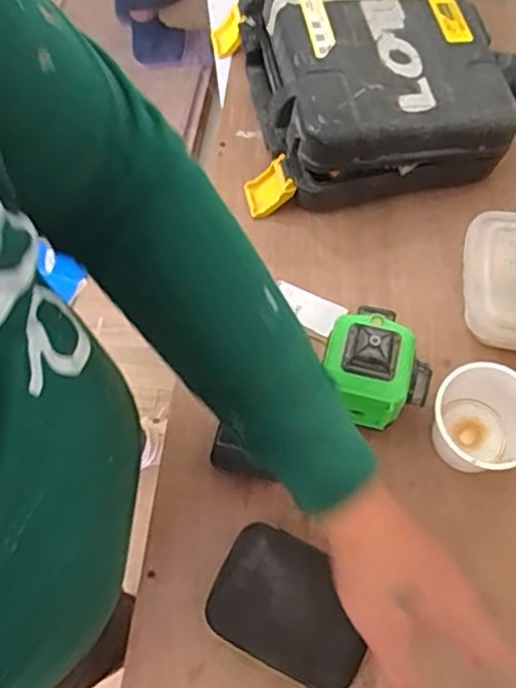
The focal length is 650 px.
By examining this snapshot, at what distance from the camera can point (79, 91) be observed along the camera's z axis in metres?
0.319

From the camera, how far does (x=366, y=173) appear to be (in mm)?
688

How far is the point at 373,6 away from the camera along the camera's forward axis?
0.706m

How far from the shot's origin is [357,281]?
721mm

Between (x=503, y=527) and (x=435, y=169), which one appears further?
(x=435, y=169)

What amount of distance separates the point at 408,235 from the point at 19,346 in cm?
51.9

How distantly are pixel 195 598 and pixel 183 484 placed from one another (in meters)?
0.103

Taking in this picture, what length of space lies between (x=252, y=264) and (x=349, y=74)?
0.367 meters

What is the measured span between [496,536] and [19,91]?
1.788 feet

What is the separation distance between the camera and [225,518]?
629 millimetres

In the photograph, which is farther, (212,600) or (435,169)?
(435,169)

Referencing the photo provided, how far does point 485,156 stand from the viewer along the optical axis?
0.687 m

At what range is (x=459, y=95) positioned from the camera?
66.8 cm

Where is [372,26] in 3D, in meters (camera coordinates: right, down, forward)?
(0.128, -0.354, 0.695)

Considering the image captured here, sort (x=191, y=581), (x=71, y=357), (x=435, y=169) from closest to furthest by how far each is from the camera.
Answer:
(x=71, y=357) → (x=191, y=581) → (x=435, y=169)

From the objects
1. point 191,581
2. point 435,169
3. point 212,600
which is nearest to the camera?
point 212,600

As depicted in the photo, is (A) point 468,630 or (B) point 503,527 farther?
(B) point 503,527

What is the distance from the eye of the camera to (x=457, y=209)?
757 mm

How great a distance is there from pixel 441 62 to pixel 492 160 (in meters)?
0.121

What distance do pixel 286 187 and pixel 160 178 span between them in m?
0.373

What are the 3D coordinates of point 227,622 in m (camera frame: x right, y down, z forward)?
(-0.023, 0.226, 0.549)

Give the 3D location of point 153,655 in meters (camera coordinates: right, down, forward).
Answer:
(-0.090, 0.270, 0.591)

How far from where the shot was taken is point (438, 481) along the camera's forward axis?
63.5cm
